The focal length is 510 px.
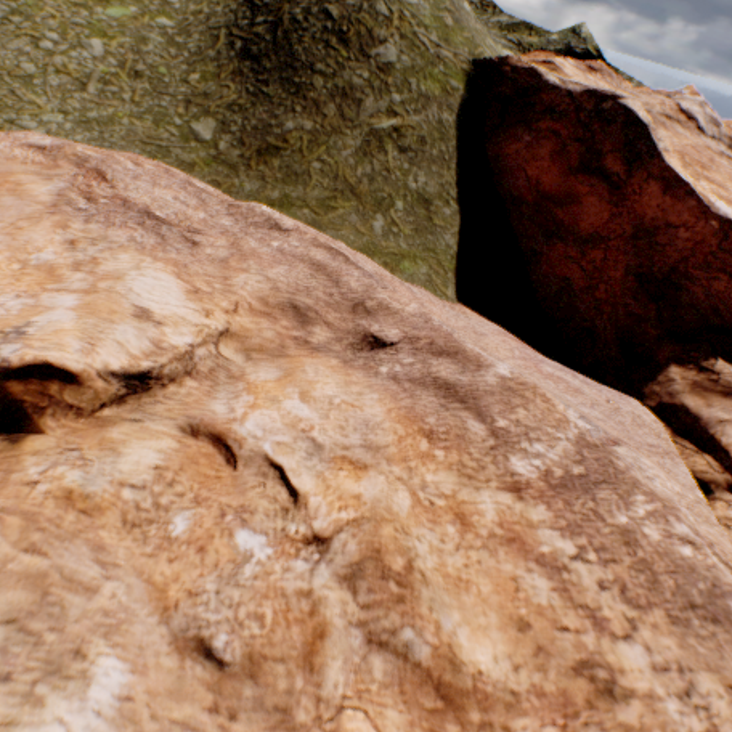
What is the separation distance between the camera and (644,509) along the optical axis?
43.2 ft

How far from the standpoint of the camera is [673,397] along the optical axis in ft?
73.6

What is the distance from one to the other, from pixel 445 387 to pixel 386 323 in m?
3.53

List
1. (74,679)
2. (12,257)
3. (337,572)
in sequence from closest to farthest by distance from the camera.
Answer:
(74,679) < (337,572) < (12,257)

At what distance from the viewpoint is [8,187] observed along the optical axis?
18101 millimetres

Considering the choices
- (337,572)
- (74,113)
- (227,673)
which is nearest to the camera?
(227,673)

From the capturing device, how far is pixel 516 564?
1197cm

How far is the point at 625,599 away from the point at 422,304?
13.8m

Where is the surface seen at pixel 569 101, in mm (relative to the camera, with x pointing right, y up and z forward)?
(10425, 13612, 26477)

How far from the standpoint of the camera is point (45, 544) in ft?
34.2

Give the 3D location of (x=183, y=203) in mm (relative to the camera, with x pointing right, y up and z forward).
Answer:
(-7195, 6434, 20053)

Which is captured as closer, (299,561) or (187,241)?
(299,561)

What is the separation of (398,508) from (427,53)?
2658 cm

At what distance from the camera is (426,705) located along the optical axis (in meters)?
9.95

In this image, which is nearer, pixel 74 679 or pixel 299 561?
pixel 74 679

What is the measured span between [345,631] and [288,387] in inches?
275

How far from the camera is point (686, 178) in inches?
910

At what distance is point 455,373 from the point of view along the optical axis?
52.8 feet

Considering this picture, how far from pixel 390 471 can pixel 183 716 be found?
6.82 m

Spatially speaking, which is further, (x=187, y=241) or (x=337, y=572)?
(x=187, y=241)

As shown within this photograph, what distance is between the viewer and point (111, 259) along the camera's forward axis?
1647cm

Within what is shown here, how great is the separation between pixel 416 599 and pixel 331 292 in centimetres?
1078

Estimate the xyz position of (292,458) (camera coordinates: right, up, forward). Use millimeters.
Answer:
(-1942, -2426, 13558)
